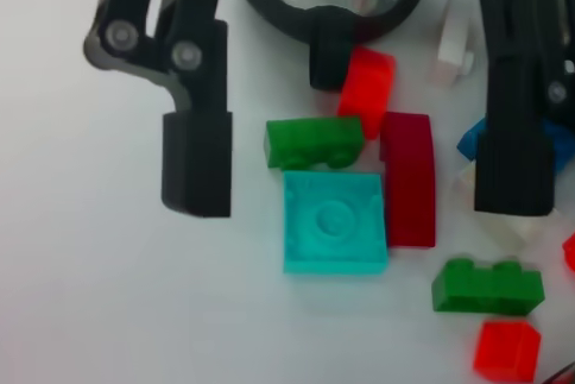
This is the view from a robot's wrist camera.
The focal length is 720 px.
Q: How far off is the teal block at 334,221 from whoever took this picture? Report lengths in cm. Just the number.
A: 22.6
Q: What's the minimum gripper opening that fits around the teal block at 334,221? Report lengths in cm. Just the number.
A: 3.2
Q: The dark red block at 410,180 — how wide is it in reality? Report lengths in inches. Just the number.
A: 0.7
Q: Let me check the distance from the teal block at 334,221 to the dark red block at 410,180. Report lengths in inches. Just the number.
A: 1.2
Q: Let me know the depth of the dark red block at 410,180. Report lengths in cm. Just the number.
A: 23.7
